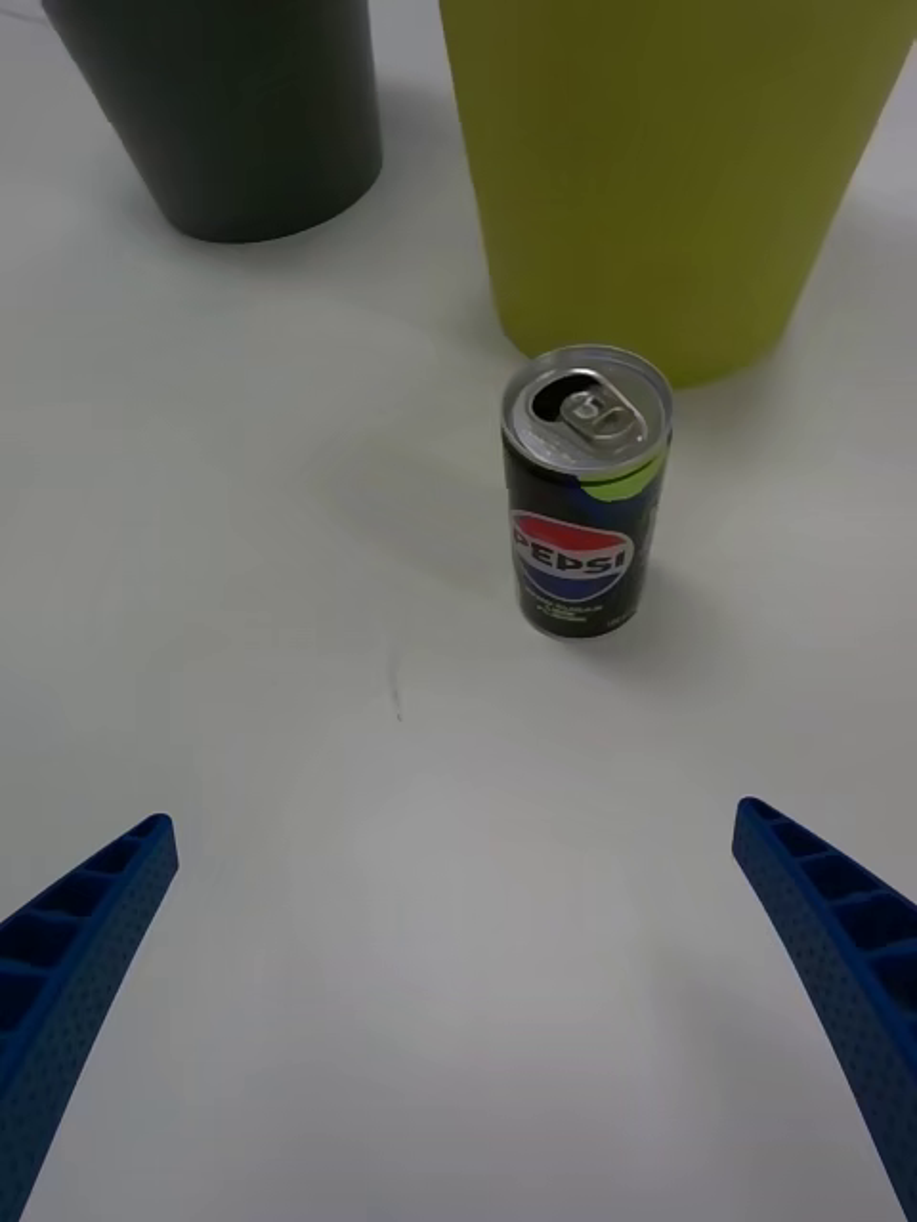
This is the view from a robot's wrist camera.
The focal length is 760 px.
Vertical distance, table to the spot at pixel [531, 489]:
8.3 cm
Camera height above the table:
25.6 cm
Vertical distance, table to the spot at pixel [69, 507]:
0.0 cm
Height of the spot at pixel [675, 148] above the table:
12.1 cm
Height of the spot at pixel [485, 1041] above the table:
0.0 cm
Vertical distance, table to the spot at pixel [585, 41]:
15.4 cm
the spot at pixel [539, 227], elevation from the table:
8.0 cm
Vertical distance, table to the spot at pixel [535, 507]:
7.5 cm
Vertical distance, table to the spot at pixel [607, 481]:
9.1 cm
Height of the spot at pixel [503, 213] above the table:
7.8 cm
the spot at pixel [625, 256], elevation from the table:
7.6 cm
